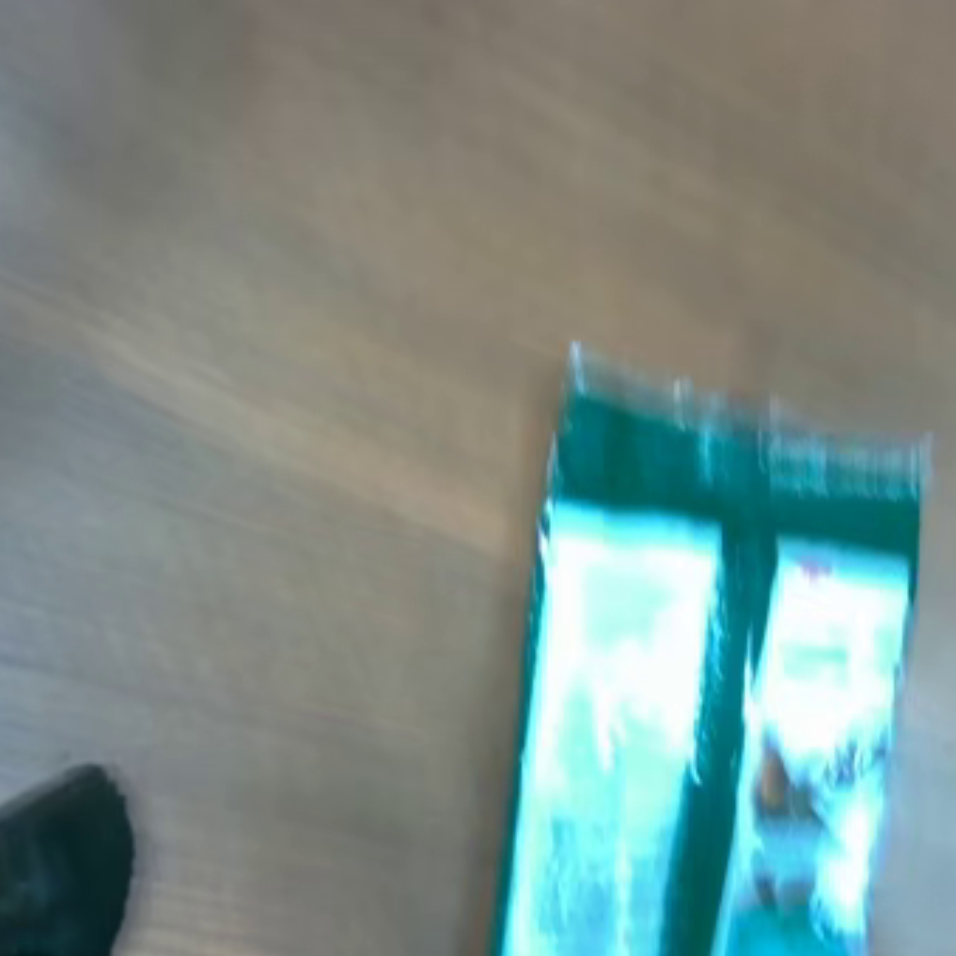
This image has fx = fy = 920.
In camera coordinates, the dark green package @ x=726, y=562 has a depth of 26.9 centimeters.
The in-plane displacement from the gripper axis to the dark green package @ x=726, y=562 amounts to 3.5 centimeters right and 6.5 centimeters down.
